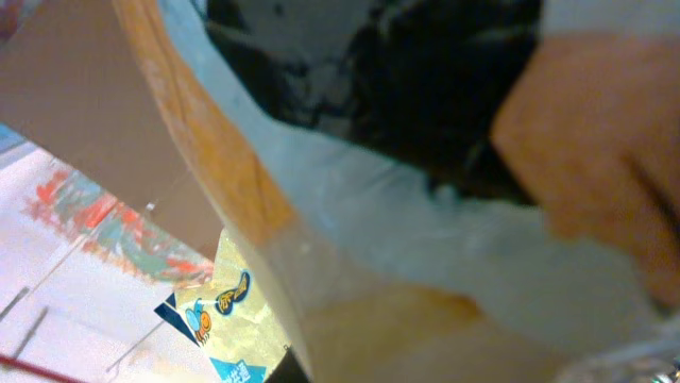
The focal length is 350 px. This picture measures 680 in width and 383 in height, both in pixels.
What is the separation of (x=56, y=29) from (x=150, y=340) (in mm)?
2778

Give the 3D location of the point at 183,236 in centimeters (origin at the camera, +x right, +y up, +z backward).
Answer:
(-43.1, -13.0, -96.4)

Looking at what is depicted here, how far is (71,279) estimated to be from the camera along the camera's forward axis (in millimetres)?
2541

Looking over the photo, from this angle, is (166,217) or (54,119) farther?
(166,217)

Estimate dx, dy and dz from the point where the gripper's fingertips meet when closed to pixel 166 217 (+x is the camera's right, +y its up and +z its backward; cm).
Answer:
(-46.0, -3.9, -83.2)

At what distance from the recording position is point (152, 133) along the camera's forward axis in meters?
0.823

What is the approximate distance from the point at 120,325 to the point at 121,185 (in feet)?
8.041

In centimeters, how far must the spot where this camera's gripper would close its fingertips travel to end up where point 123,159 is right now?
91.2

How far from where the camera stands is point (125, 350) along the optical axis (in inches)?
108.13

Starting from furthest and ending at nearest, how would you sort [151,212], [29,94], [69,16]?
1. [151,212]
2. [29,94]
3. [69,16]

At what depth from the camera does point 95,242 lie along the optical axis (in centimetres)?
253.3

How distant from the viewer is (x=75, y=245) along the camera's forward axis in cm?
249.3

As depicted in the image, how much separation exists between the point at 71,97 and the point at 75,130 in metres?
0.077

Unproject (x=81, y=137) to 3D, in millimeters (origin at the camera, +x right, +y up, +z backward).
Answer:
(-598, 122, -798)

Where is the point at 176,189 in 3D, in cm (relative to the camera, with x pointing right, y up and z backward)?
(-41.7, 0.1, -89.6)

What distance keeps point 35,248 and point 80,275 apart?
0.338 metres

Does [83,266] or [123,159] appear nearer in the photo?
[123,159]

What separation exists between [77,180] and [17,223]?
1.591ft

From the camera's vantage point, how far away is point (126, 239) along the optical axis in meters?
2.601

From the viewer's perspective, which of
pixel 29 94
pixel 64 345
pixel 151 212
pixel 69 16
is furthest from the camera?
pixel 64 345

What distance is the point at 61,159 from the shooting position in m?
0.811

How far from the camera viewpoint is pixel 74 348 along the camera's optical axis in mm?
2441

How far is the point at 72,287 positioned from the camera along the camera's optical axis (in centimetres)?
255.5

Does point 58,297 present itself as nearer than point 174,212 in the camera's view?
No

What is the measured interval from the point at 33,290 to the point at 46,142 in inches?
93.51

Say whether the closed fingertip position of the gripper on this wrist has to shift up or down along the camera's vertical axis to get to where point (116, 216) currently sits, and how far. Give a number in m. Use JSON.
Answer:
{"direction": "down", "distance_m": 0.158}
